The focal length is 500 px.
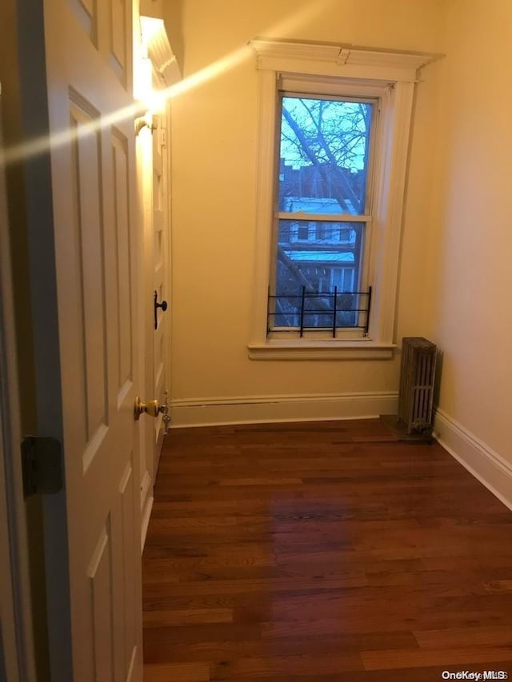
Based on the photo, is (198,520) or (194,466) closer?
(198,520)

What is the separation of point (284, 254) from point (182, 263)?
2.44 ft

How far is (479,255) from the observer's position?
2984 mm

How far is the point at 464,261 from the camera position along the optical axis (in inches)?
124

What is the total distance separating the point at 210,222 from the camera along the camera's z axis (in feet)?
11.0

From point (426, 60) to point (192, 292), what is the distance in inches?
85.7

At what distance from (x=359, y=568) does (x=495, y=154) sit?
7.58ft

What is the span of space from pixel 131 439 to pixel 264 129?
2.55m

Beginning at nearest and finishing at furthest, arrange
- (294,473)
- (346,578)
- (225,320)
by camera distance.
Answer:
1. (346,578)
2. (294,473)
3. (225,320)

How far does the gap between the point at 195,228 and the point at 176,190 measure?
27cm

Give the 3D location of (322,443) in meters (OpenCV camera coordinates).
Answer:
(0.44, 0.69, 3.38)

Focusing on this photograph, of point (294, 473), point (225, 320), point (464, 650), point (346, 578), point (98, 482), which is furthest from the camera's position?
point (225, 320)

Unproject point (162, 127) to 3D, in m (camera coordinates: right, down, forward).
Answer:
(-0.53, -1.22, 2.87)

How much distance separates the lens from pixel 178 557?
7.18 ft

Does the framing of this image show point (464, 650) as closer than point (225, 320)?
Yes

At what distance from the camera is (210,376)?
3578 millimetres

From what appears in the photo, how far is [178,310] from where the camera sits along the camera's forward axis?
3.45 metres

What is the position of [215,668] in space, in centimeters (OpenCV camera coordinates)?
(-13, 108, 166)

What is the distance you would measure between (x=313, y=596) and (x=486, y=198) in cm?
233

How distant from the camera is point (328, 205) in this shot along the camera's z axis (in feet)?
11.8

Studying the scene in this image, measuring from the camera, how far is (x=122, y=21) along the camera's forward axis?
1.20 m

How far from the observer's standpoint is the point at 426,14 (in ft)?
10.8

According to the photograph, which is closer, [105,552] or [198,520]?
[105,552]
